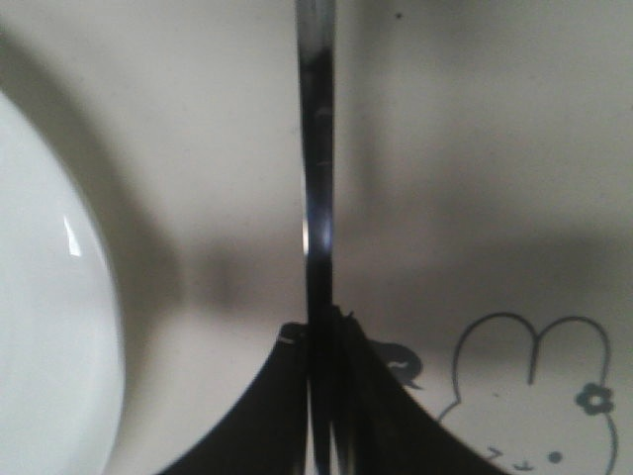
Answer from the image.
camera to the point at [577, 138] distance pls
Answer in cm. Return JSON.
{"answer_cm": 14.1}
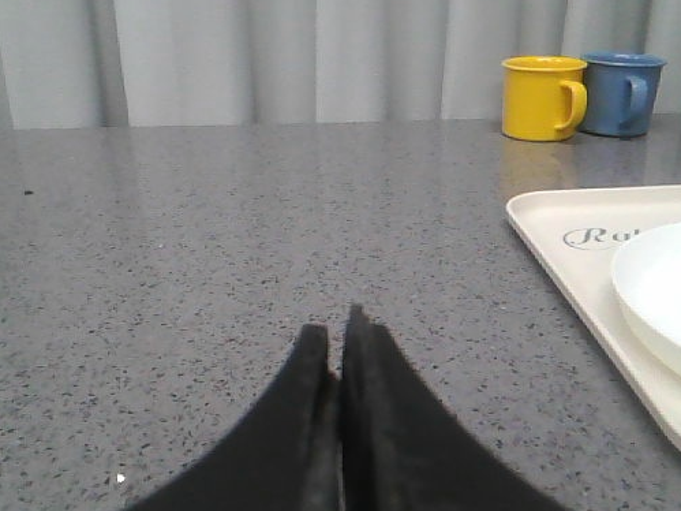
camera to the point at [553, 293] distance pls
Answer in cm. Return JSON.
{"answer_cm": 34.2}
